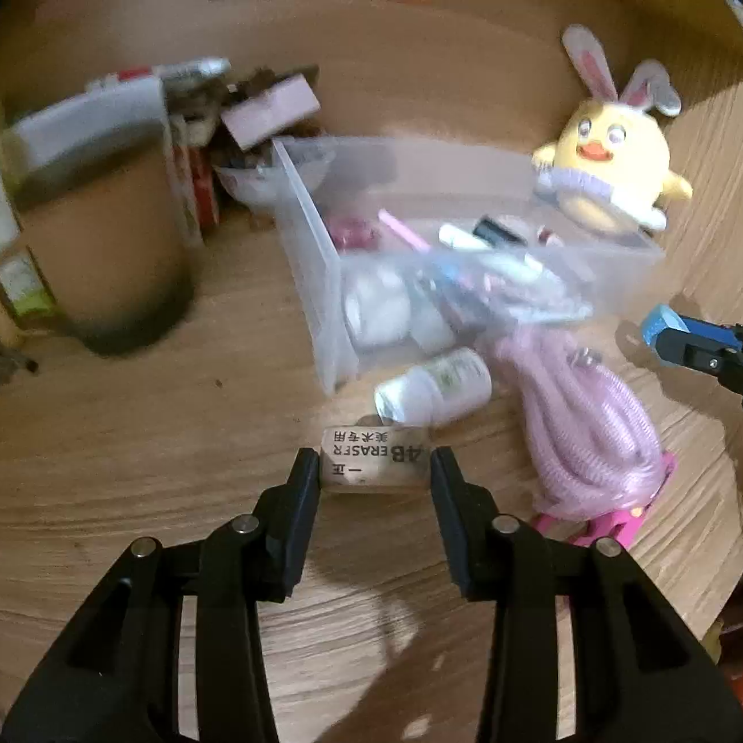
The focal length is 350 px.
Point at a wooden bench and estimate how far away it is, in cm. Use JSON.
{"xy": [148, 458], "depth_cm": 13.9}
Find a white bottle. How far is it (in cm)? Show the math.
Position in the image: (434, 388)
Edge pixels: (379, 414), (489, 372)
Apparent size = √((489 - 379)² + (414 - 372)²) = 118 px
True size ≈ 5.4 cm
Distance from the camera = focal length · true size / apparent size = 350 · 5.4 / 118 = 16.0 cm
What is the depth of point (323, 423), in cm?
16.4
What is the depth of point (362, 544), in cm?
13.1
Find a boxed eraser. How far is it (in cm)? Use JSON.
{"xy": [374, 466], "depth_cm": 12.1}
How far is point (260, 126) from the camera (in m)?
0.211
